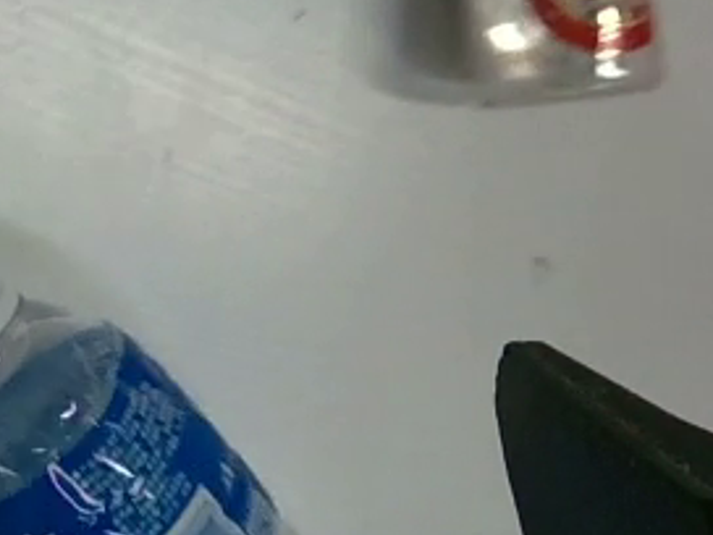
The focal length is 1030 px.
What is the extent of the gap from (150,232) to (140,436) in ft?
0.294

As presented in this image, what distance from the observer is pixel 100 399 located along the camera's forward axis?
203 mm

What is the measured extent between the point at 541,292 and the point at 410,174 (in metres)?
0.072

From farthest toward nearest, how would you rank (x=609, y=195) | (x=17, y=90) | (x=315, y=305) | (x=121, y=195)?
1. (x=609, y=195)
2. (x=315, y=305)
3. (x=121, y=195)
4. (x=17, y=90)

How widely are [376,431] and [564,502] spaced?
215mm

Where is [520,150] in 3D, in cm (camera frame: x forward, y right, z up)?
(34.9, 5.3, 3.9)

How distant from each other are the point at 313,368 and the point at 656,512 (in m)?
0.225

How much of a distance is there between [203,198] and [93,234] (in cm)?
3.4

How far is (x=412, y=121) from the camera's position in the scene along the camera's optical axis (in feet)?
1.058

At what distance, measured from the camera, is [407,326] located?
0.337 m

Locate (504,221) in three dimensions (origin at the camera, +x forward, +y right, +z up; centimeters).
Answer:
(35.1, 4.8, 1.5)

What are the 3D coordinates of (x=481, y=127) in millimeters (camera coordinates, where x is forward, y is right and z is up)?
(338, 39, 45)

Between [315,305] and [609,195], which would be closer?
[315,305]

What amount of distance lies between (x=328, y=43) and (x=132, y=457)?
148 mm

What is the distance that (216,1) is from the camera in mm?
279

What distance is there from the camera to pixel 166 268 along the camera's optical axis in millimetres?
286

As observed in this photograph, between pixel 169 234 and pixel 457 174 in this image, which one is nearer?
pixel 169 234

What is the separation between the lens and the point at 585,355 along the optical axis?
1.261 feet

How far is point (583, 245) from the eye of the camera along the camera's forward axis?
37.3 centimetres

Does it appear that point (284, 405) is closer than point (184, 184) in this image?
No

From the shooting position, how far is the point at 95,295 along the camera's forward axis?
0.904ft

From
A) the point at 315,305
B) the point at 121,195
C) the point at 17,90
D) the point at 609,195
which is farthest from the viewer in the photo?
the point at 609,195

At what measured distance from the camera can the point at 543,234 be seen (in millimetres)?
362
